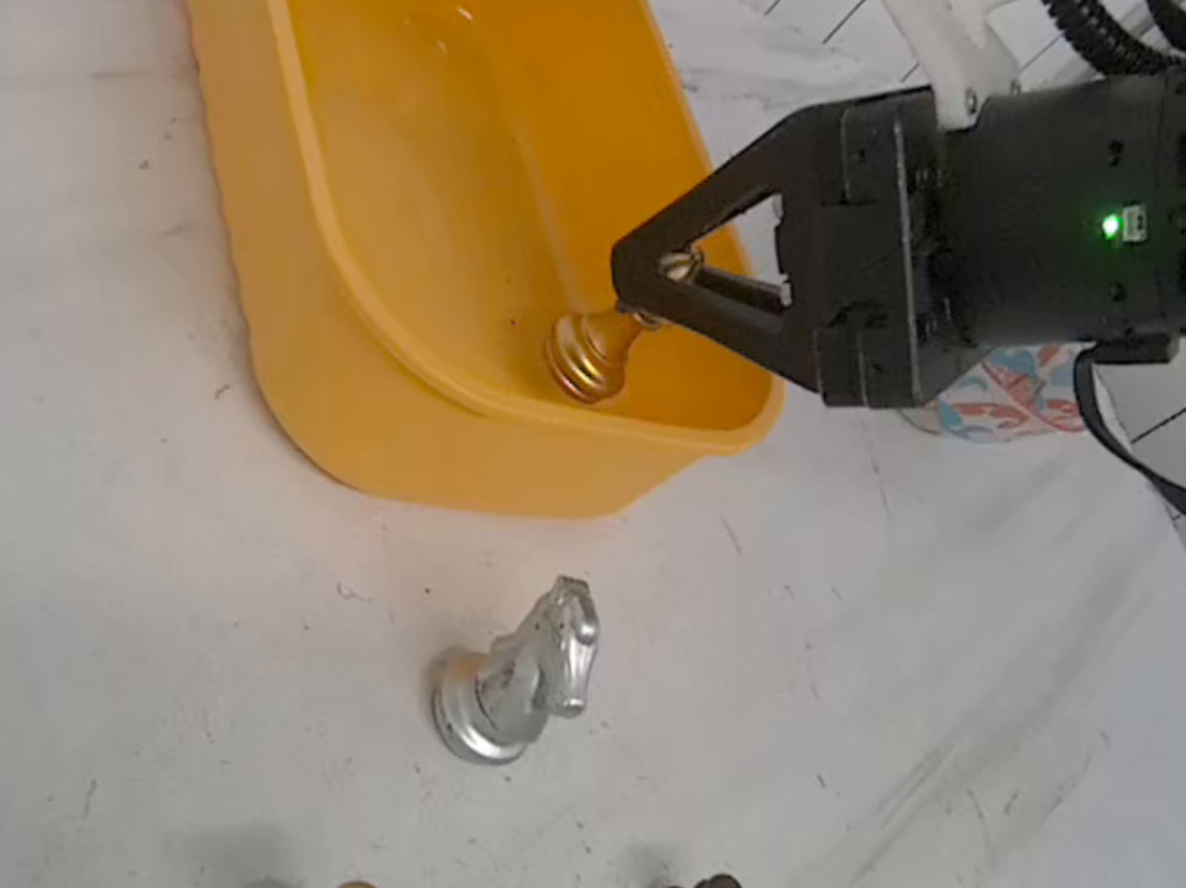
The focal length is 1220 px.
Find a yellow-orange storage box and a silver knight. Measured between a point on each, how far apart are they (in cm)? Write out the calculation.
Yellow-orange storage box: pixel (370, 8), depth ~ 44.2 cm
Silver knight: pixel (523, 676), depth ~ 30.6 cm
Gap in the image plane ~ 21.8 cm
Depth gap = 44.2 - 30.6 = 13.6 cm
Distance = sqrt(gap in the image plane**2 + depth gap**2) = sqrt(21.8**2 + 13.6**2) = 25.7 cm
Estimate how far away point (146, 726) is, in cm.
27.1
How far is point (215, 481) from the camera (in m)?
0.311
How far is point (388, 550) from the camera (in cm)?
33.6
